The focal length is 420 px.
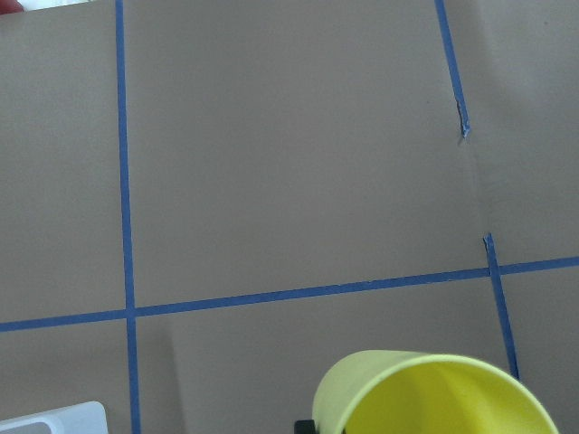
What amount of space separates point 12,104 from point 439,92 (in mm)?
521

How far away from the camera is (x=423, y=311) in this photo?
448 mm

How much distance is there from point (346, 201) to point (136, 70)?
30.6 centimetres

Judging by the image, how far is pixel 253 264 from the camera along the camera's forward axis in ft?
1.536

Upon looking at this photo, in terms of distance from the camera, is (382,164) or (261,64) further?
(261,64)

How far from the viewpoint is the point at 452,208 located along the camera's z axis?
1.527ft

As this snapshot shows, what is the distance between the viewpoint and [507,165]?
0.470 m

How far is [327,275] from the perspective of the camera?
461mm

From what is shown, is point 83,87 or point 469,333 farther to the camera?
point 83,87

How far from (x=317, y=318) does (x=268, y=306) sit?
0.055 meters

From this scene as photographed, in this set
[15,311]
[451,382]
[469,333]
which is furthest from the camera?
[15,311]

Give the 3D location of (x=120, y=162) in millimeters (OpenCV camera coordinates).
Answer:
(-201, -68, 500)

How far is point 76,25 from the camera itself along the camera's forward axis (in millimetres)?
537

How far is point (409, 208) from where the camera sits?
468mm

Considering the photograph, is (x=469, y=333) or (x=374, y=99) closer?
(x=469, y=333)

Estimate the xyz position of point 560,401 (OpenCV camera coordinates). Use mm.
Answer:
(274, 185, 423)

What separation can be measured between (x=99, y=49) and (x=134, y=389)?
1.350ft

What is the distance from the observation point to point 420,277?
0.454 metres

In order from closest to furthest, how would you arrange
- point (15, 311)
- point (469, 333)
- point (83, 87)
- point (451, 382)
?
point (451, 382) → point (469, 333) → point (15, 311) → point (83, 87)

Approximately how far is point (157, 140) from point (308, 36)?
0.730ft

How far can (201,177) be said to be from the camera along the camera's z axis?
49.0 cm

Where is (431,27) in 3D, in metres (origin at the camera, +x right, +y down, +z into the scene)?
(0.171, -0.231, 0.506)

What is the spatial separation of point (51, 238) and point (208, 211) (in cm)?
18.7
